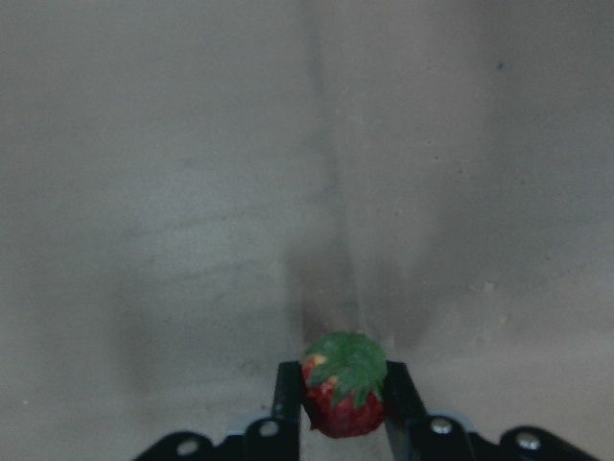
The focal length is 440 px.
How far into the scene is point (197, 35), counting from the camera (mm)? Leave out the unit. 153
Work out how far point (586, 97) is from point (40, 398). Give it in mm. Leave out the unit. 235
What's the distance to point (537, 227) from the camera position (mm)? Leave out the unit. 161
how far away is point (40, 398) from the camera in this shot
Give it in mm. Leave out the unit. 177
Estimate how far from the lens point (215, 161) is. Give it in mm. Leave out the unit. 160
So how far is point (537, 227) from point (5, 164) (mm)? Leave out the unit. 196
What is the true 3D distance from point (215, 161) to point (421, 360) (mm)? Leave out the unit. 108
